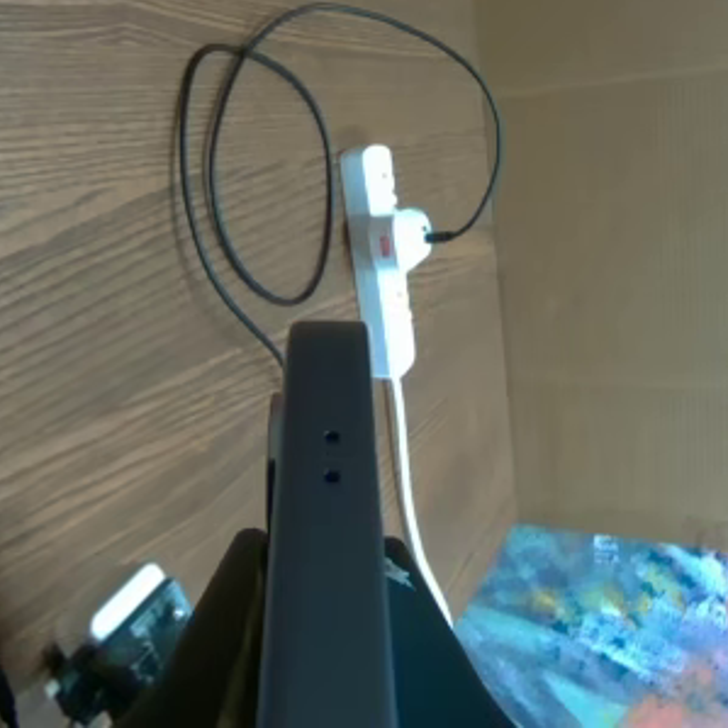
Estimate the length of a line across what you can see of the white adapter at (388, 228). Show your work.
Physical size ~ 20.7 cm
Edges: (379, 144), (405, 371)
Size in pixels = sqrt((405 - 379)**2 + (371 - 144)**2) = 228 px
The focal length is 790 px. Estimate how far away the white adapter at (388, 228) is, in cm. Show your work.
Depth = focal length * physical size / size in pixels = 790 * 20.7 / 228 = 71.7 cm
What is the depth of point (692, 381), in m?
0.958
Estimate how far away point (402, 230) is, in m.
0.669
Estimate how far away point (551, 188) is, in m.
0.997
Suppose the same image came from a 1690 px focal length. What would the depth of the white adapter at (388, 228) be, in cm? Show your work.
Depth = focal length * physical size / size in pixels = 1690 * 20.7 / 228 = 153.4 cm
